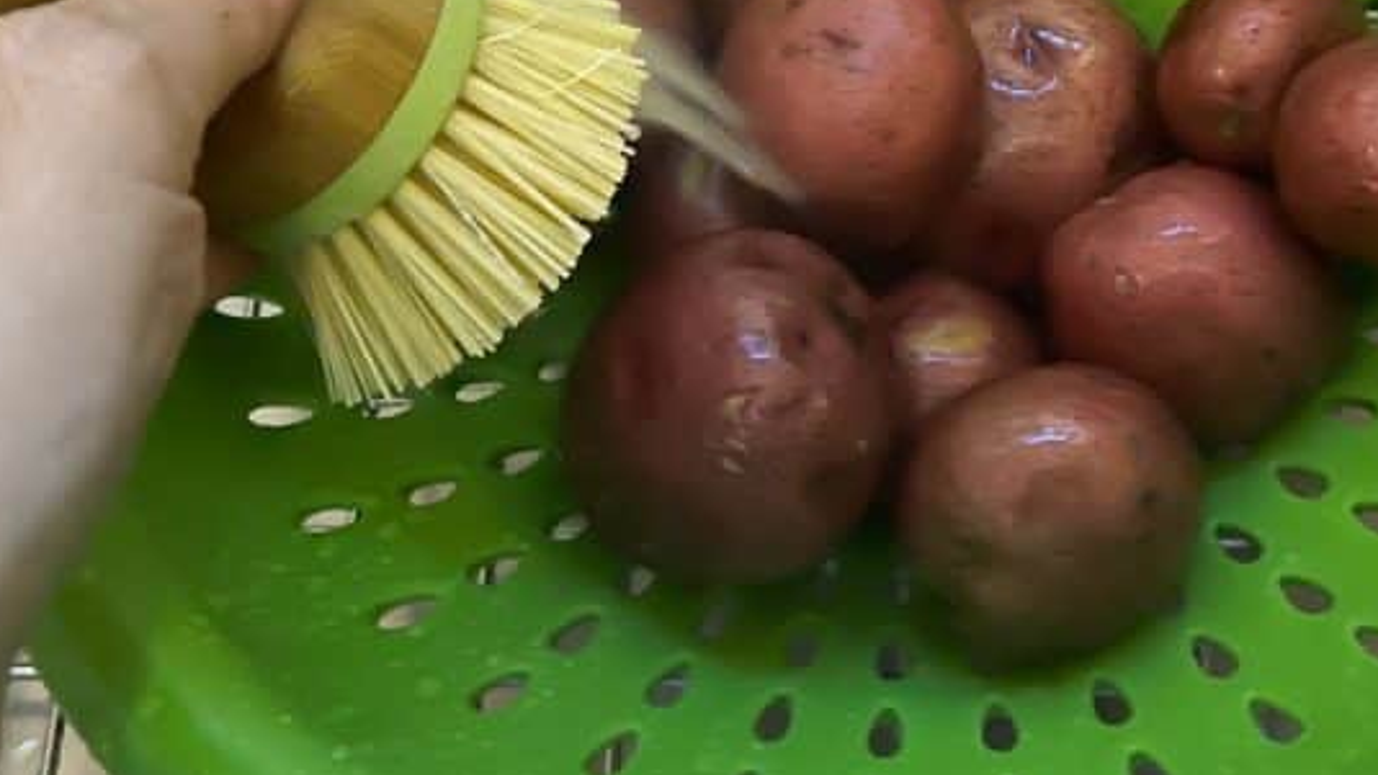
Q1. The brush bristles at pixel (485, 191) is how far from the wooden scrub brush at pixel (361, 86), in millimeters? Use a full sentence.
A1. The brush bristles at pixel (485, 191) lies at a distance from the wooden scrub brush at pixel (361, 86) of about 23 mm.

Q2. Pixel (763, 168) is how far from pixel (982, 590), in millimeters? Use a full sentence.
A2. Pixel (763, 168) lies at a distance from pixel (982, 590) of about 67 mm.

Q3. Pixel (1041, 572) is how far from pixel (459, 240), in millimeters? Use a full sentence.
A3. Pixel (1041, 572) lies at a distance from pixel (459, 240) of about 85 mm.

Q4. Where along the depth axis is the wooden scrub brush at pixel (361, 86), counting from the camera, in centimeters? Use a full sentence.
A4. Measured from the camera, the wooden scrub brush at pixel (361, 86) is 36.9 cm away.

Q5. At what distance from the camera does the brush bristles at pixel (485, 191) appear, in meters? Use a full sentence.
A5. The distance from the camera to the brush bristles at pixel (485, 191) is 0.383 m.

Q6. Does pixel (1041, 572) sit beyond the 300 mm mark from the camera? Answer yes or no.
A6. yes

